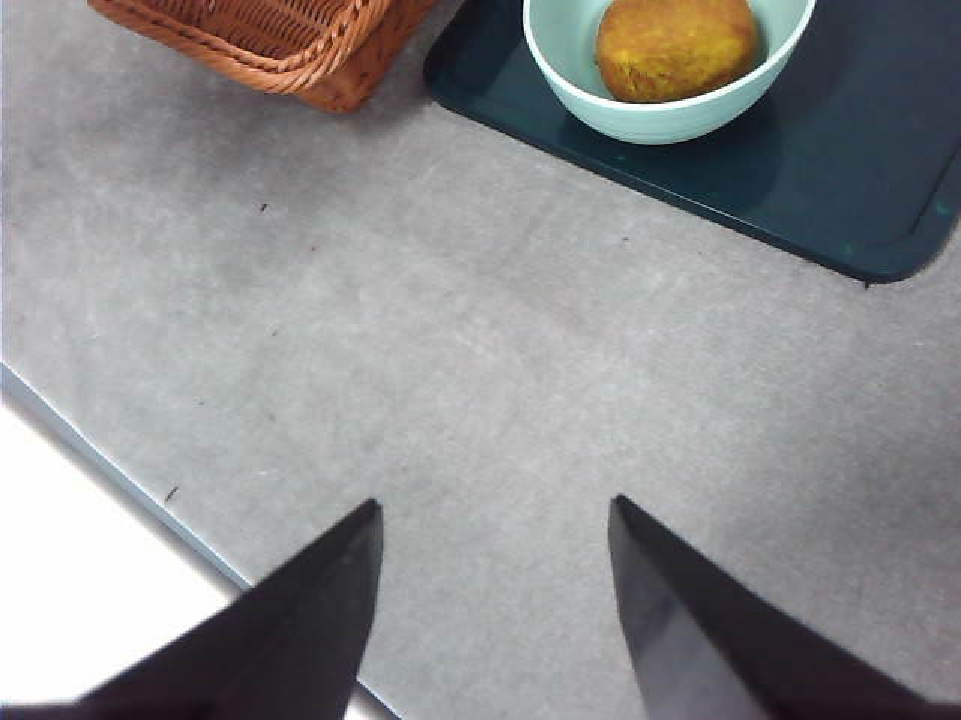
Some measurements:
What is the separation between the fingertips and the yellowish fruit at column 676, row 45?
Around 9.6 inches
What is the separation between the fingertips and the dark plate at column 841, row 167?
Around 10.3 inches
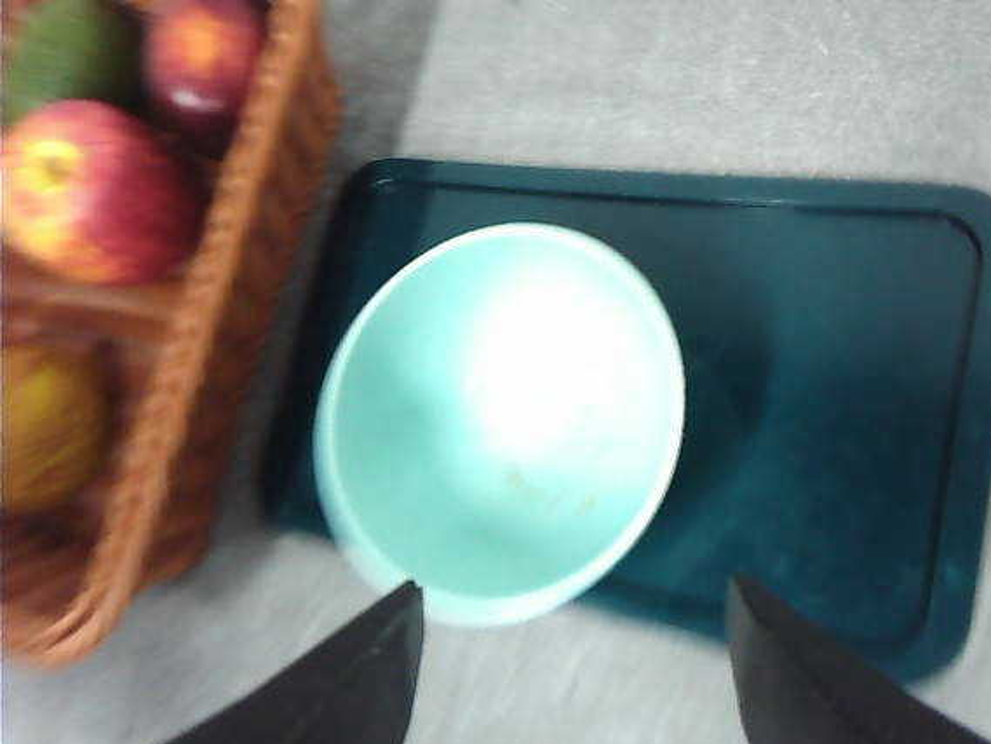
What is the separation between the fingertips and the dull orange-brown fruit?
Around 11.1 inches
What is the separation between the fingertips and the red-yellow apple?
Around 10.9 inches
